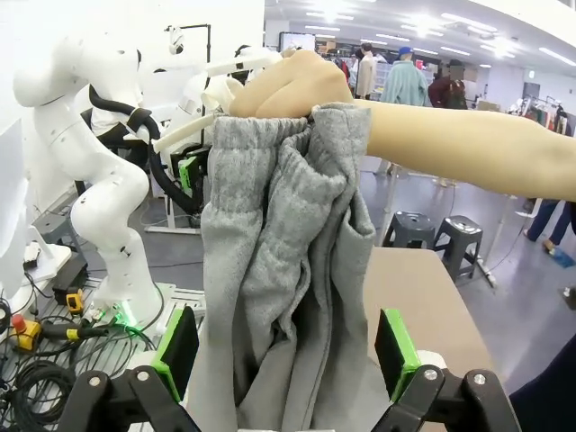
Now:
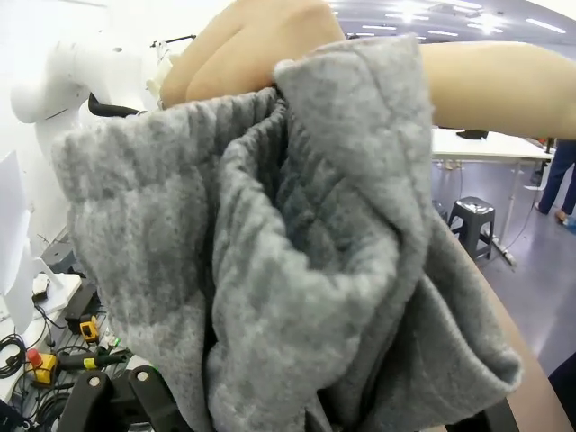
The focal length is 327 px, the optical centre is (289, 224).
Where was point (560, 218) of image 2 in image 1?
[547, 247]
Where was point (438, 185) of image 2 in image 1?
[430, 201]
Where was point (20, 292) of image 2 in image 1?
[12, 257]
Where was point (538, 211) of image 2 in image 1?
[526, 237]
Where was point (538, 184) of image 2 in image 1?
[530, 212]
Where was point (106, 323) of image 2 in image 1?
[92, 296]
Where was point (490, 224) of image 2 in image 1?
[476, 245]
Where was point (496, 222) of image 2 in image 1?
[482, 244]
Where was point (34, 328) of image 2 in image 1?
[21, 295]
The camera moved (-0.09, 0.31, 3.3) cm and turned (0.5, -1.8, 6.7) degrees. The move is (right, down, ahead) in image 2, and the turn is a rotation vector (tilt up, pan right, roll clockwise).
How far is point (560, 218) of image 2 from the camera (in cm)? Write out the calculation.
Same point in image 1: (547, 247)
Lens distortion: too large to triangulate
Estimated depth ≈ 246.4 cm
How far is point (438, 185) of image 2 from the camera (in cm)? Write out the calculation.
Same point in image 1: (430, 201)
Lens distortion: too large to triangulate
Estimated depth ≈ 344.2 cm
